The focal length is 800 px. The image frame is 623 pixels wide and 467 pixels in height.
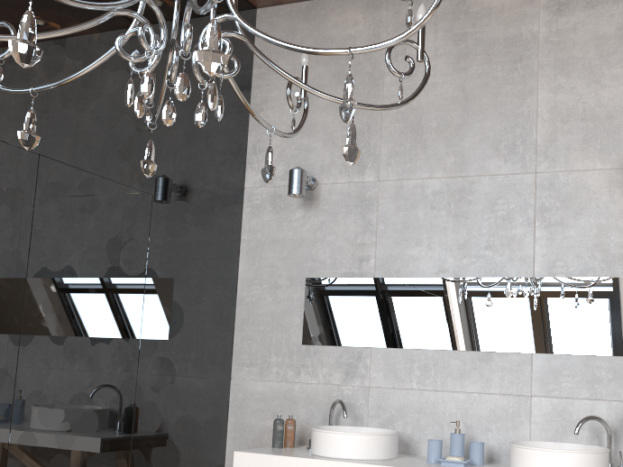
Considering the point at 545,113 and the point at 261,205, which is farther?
the point at 261,205

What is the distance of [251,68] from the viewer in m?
4.94

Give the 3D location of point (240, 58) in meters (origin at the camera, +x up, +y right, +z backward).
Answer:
(1.04, -0.42, -4.83)

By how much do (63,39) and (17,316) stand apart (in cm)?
120

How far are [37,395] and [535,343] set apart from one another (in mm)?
2303

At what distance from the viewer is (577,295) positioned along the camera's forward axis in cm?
383

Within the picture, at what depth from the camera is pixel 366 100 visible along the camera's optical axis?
14.9ft

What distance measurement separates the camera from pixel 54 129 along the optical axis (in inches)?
137

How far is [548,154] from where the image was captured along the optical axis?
4.03 m

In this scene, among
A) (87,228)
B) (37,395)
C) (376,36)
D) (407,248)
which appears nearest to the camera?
(37,395)

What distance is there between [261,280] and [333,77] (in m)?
1.25

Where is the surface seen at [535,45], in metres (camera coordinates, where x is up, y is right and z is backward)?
(0.99, 1.17, -4.17)

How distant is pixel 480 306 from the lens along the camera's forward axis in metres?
4.04

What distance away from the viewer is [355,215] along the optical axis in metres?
4.46

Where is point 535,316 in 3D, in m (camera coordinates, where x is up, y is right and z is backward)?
(-0.41, 1.12, -3.90)

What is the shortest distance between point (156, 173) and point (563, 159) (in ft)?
6.74

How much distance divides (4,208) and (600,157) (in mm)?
2742

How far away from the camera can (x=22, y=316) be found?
3282mm

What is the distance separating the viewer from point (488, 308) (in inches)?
158

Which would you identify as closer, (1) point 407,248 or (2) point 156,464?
(2) point 156,464

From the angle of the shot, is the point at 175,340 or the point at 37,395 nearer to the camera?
the point at 37,395

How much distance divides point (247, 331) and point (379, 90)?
61.7 inches

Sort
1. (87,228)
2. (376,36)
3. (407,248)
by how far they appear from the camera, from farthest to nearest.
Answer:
1. (376,36)
2. (407,248)
3. (87,228)
